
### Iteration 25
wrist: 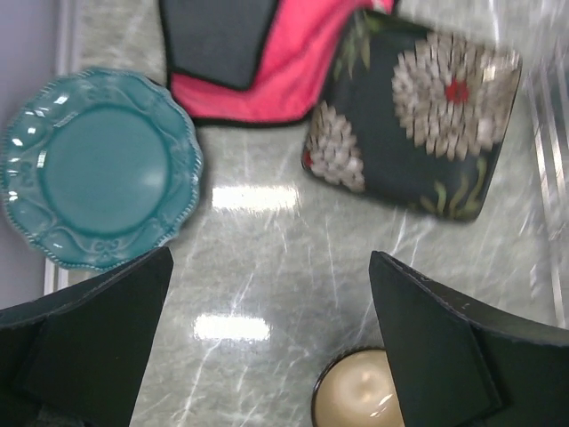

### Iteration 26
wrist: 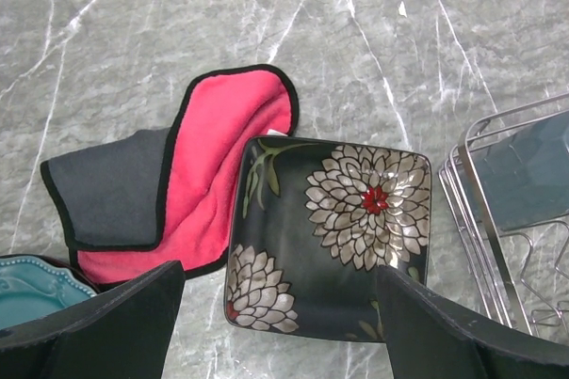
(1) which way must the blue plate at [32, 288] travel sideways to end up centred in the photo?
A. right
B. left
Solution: A
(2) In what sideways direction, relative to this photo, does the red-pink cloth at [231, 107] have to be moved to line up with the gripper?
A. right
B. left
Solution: A
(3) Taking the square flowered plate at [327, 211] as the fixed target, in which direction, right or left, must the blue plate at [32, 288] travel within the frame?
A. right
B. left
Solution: A
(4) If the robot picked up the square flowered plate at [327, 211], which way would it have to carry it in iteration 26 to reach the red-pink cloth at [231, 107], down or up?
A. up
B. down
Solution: A
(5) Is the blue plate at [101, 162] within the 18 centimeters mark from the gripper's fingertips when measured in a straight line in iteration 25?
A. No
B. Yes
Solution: A
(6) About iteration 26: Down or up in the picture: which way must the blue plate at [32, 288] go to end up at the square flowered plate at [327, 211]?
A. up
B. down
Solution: A
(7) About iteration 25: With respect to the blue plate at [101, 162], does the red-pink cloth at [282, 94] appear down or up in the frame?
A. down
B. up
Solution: B
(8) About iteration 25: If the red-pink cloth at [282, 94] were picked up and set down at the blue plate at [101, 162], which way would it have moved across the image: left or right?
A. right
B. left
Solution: B
